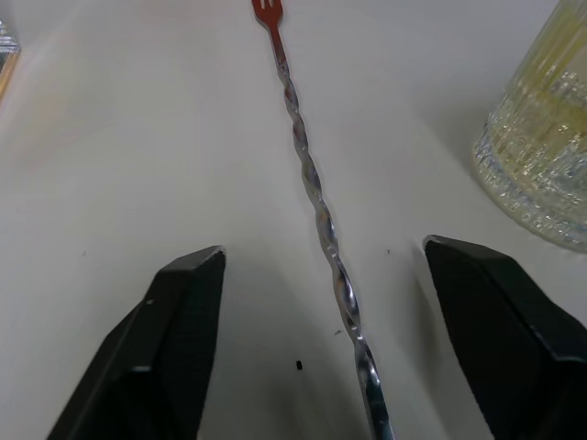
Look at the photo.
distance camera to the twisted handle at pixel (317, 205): 0.120 meters
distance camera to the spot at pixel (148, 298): 0.069 meters
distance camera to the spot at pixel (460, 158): 0.138 meters
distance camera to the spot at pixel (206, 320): 0.084 meters
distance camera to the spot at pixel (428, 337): 0.096 meters
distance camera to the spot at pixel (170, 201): 0.120 meters
